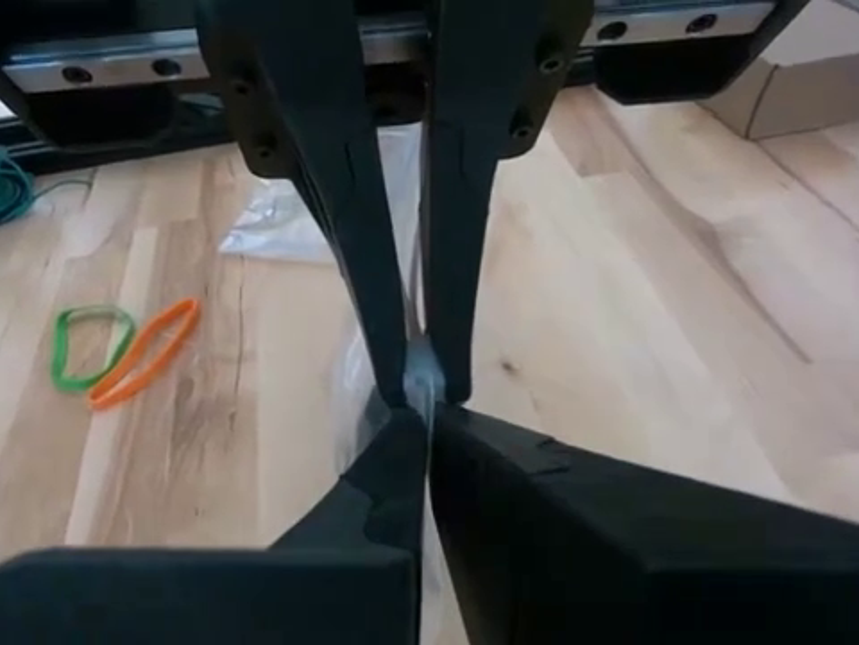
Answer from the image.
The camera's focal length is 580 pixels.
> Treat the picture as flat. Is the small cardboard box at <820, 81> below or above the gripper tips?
Above.
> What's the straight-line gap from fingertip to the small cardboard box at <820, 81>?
434 millimeters.
